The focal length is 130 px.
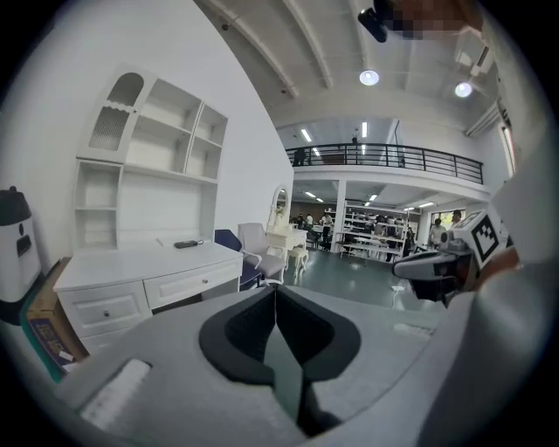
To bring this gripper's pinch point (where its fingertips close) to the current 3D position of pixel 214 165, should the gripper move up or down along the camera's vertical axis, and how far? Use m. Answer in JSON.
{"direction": "up", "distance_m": 0.542}

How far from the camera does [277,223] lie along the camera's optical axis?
2.269 metres

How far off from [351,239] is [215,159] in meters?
4.272

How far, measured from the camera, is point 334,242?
398.6cm

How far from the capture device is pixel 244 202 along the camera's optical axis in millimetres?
1670

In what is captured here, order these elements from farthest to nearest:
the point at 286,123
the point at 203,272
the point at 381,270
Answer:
the point at 286,123 > the point at 381,270 > the point at 203,272

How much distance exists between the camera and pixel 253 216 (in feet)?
6.092

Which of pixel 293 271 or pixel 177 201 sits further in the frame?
pixel 293 271

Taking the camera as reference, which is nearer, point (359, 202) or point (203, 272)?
point (203, 272)

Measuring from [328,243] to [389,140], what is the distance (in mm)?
4943

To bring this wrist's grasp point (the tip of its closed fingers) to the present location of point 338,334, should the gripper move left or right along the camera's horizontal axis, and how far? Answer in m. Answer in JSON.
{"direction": "right", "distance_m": 0.017}

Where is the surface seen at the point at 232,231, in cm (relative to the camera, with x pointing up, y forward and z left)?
(-12.9, 155.4, 53.3)

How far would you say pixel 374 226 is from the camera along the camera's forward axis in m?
3.641

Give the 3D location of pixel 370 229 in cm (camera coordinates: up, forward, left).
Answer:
(-25.3, 365.0, -297.3)

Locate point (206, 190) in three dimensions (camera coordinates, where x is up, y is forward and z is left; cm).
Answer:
(28.0, 111.2, 64.2)

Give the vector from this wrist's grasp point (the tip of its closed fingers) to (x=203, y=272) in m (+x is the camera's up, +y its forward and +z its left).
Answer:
(-0.224, 0.516, 0.401)

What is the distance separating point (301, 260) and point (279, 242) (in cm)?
78.0

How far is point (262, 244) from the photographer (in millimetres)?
1909

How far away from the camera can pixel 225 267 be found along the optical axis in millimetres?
759

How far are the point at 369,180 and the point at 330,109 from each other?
9.943ft

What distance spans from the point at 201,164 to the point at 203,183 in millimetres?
207

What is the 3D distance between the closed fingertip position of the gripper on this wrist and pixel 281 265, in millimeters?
1610

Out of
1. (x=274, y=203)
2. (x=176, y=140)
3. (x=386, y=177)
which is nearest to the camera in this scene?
(x=176, y=140)

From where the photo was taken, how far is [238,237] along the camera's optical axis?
162.9cm

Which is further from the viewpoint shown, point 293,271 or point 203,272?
point 293,271

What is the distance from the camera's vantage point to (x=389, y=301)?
1.467 metres

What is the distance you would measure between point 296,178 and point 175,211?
168.92 inches
